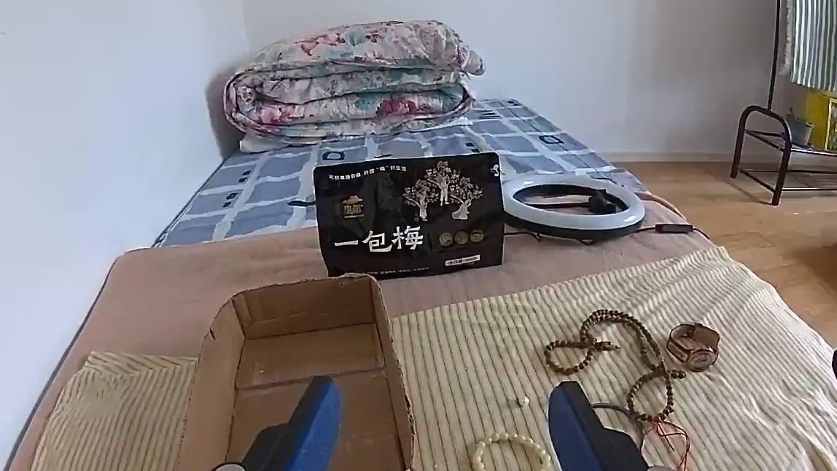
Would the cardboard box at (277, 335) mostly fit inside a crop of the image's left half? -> Yes
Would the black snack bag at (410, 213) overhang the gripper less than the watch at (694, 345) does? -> No
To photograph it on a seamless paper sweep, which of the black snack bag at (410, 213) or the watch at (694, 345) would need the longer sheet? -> The black snack bag
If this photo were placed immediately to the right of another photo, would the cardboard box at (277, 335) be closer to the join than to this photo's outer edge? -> Yes
